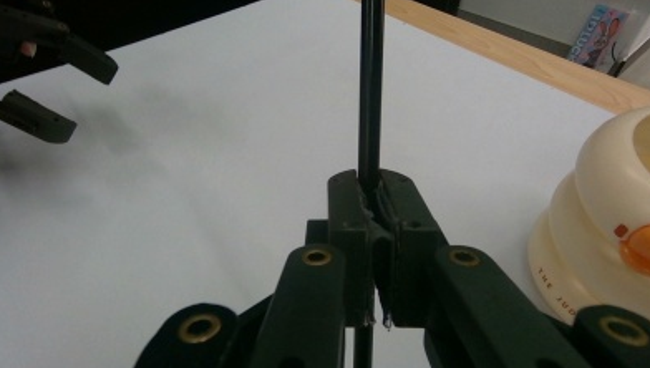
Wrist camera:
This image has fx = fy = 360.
The surface at [506, 146] and the surface at [533, 82]: which of them is farther from the lens?
A: the surface at [506, 146]
B: the surface at [533, 82]
B

Estimate how far from the lens the surface at [352, 186] is.
A: 2.0 inches
B: 0.9 inches
C: 0.4 inches
D: 4.1 inches
D

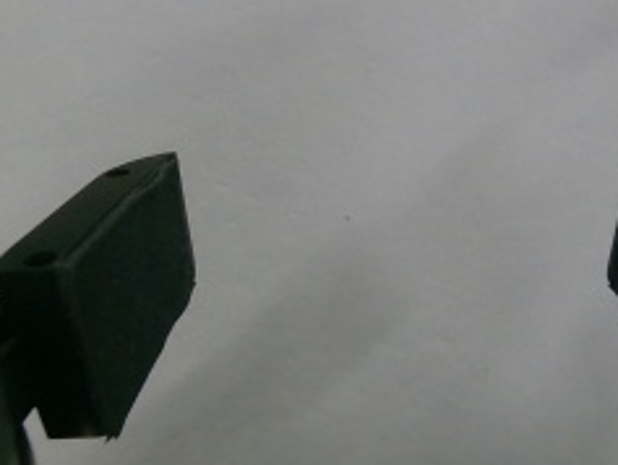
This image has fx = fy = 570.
The surface at [499, 14] and the surface at [366, 343]: which of them is farther from the lens?
A: the surface at [499, 14]
B: the surface at [366, 343]
A

Estimate how far from the lens the surface at [444, 218] is.
A: 1.5 inches
B: 5.9 inches
C: 3.0 inches
B

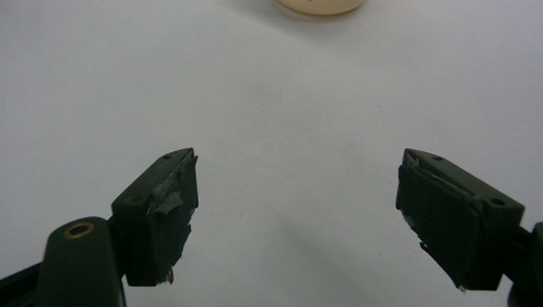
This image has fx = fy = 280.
The surface at [153, 17] and the surface at [89, 165]: which of them is farther from the lens?
A: the surface at [153, 17]
B: the surface at [89, 165]
A

Estimate how far from the lens the surface at [273, 223] is.
A: 3.1 inches
B: 11.8 inches
C: 1.6 inches
D: 6.1 inches
D

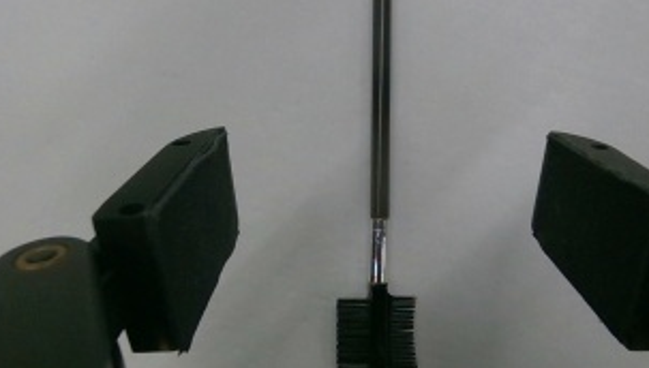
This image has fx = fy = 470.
The surface at [341, 116] and the surface at [35, 326]: which of them is farther from the lens?
A: the surface at [341, 116]
B: the surface at [35, 326]
A

Estimate how far from the lens the surface at [99, 334] is.
A: 1.7 inches
B: 2.4 inches
B

